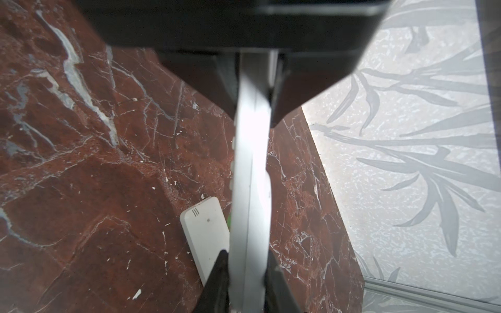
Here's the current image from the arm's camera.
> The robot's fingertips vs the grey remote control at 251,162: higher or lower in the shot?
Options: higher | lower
lower
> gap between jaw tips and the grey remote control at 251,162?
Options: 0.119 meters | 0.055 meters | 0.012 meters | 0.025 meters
0.055 meters
